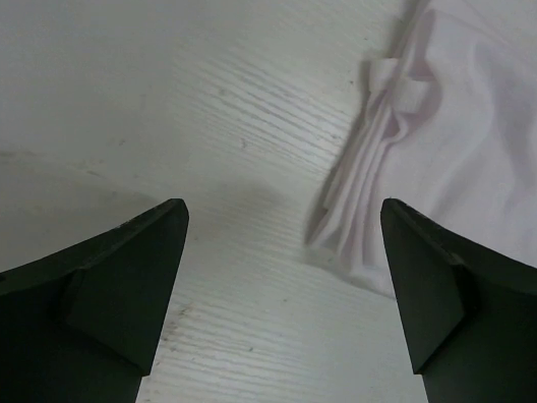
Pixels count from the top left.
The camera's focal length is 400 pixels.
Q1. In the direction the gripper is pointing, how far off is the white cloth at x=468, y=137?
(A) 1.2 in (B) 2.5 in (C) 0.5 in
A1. B

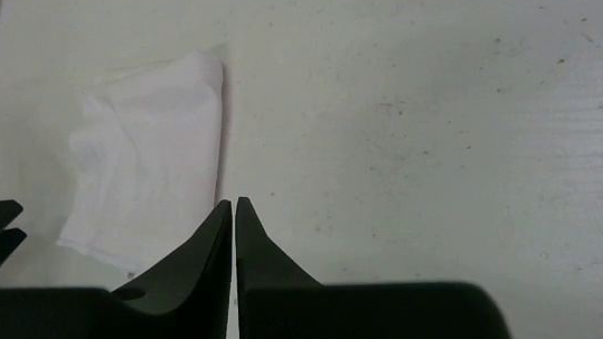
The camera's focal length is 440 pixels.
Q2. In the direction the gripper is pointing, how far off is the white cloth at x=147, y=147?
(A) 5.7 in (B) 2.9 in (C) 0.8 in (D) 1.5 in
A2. A

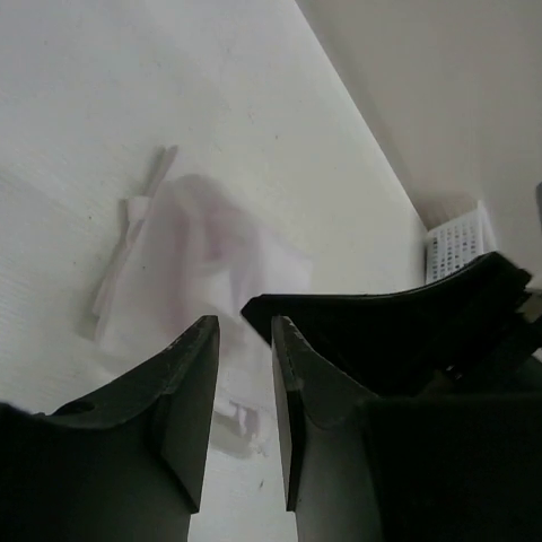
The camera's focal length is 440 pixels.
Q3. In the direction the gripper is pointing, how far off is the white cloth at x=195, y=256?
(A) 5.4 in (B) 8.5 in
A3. A

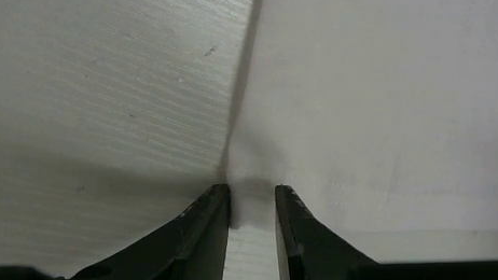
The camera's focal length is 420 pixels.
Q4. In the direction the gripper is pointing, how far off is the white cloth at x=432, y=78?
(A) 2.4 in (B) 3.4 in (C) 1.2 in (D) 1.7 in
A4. A

